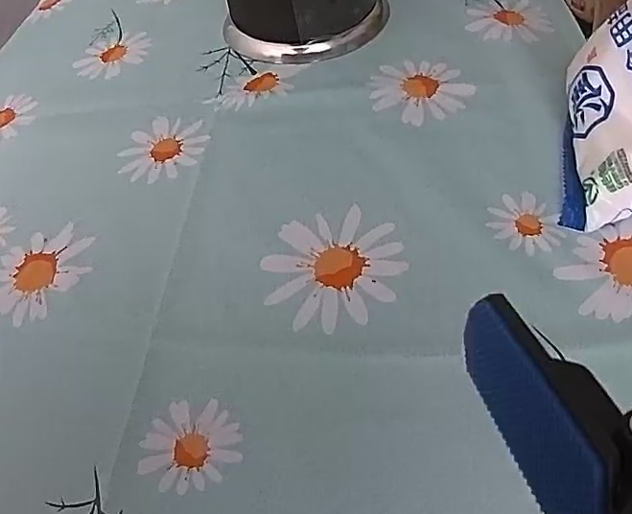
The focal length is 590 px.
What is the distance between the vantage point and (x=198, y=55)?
1.283 feet

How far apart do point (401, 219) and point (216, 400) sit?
0.121 metres

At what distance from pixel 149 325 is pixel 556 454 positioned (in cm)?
21.2

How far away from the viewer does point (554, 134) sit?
300mm

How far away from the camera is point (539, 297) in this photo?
0.803ft

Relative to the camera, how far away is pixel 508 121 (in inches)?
12.21

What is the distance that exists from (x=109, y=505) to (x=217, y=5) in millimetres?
376

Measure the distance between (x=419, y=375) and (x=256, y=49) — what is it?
0.819 feet

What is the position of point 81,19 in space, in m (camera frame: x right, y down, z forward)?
(-0.205, -0.205, 0.456)

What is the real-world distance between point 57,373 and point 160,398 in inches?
2.11

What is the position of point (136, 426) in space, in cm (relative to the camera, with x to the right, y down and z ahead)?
(-7.2, 7.3, 23.2)

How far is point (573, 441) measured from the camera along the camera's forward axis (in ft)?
0.253

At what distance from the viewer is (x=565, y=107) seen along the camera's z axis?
0.311 metres

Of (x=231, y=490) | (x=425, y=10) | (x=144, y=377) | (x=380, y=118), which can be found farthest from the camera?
(x=425, y=10)

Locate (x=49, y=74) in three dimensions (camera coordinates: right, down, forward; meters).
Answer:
(-0.205, -0.137, 0.406)

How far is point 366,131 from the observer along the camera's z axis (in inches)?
12.67

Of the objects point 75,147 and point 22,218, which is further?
point 75,147

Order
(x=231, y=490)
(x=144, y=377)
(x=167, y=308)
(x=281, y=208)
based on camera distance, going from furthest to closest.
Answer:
(x=281, y=208), (x=167, y=308), (x=144, y=377), (x=231, y=490)

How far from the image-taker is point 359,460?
21.5 cm

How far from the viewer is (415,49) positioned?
1.188 feet

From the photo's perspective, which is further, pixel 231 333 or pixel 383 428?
pixel 231 333

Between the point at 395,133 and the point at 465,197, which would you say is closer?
the point at 465,197

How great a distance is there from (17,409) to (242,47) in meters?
0.275
